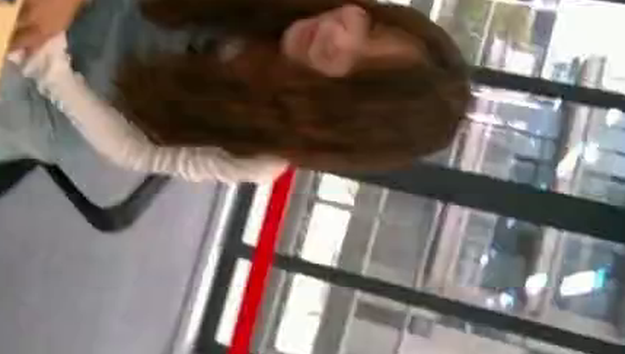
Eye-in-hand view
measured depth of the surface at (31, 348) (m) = 2.104
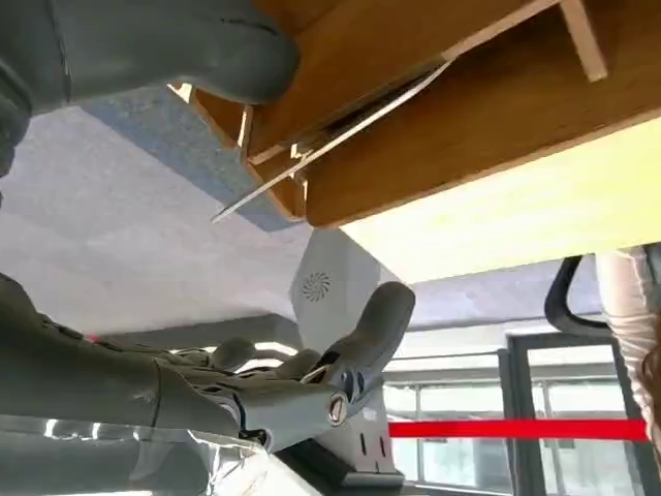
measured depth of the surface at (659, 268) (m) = 0.722
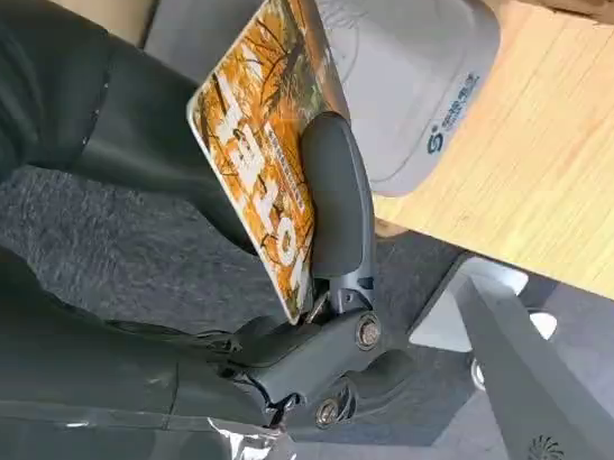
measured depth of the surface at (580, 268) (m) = 0.331
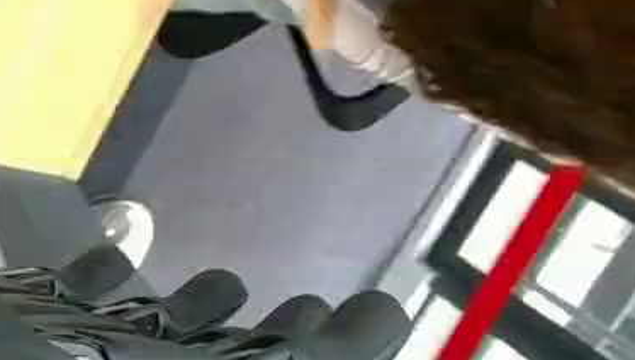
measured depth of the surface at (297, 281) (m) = 2.787
